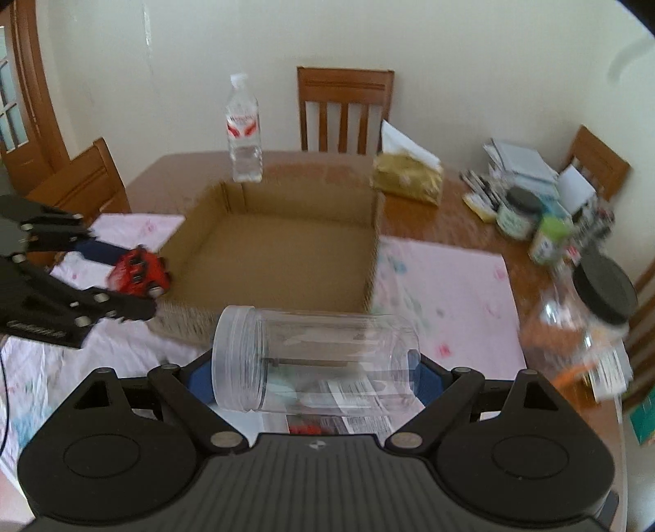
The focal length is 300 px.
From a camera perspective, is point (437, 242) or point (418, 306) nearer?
point (418, 306)

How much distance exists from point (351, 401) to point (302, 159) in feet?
2.046

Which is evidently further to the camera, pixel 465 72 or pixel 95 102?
pixel 95 102

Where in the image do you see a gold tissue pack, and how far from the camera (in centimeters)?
(407, 175), 50.3 centimeters

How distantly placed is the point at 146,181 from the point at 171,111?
0.902 metres

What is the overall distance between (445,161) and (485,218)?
2.956 feet

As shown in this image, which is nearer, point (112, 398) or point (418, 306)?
point (112, 398)

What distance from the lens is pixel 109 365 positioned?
0.301 m

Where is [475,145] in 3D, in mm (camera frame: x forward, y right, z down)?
(1141, 706, -604)

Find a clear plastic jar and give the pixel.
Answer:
(310, 360)

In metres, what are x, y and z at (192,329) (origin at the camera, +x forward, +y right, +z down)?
(0.294, -0.129, 0.051)

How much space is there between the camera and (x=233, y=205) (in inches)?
18.52

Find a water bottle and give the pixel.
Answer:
(244,127)

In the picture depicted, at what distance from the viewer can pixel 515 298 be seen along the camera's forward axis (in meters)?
0.368

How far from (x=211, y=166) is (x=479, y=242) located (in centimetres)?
58.4

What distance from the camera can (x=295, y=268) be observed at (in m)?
0.392

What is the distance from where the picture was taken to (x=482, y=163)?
119.0cm

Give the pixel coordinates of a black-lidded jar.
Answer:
[586, 315]

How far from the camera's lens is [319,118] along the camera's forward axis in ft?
3.733

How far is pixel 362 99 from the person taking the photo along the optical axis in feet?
3.455

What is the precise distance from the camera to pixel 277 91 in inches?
44.22

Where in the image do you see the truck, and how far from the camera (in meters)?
(139, 272), 0.186 meters
